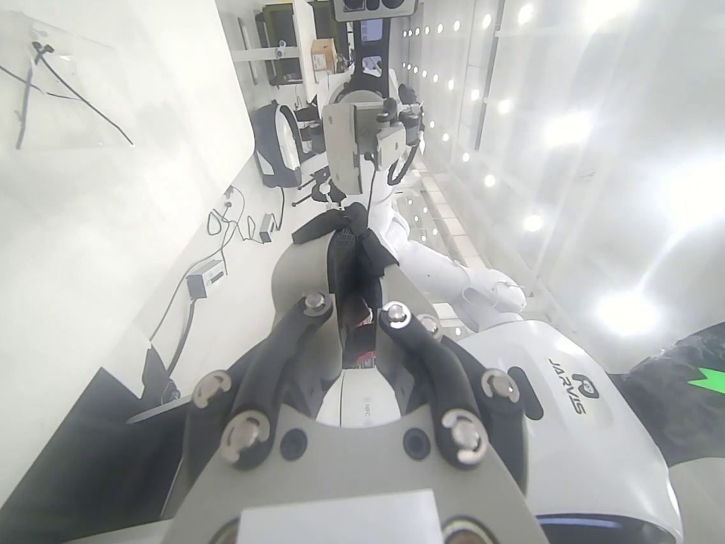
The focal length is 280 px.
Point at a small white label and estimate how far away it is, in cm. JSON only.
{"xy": [385, 537], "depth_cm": 4.5}
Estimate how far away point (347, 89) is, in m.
0.286
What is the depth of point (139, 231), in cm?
34.9
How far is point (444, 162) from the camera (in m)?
6.788
